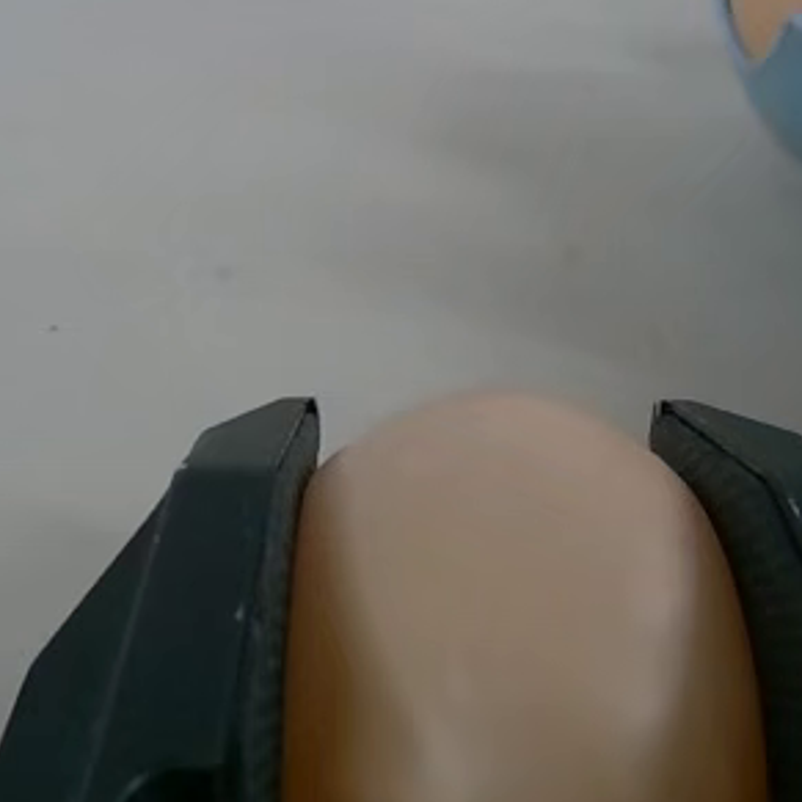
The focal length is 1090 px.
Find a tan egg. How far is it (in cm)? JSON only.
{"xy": [527, 778], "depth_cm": 6.6}
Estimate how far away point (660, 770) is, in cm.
6.6
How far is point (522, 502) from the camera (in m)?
0.077
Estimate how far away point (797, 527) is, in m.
0.073
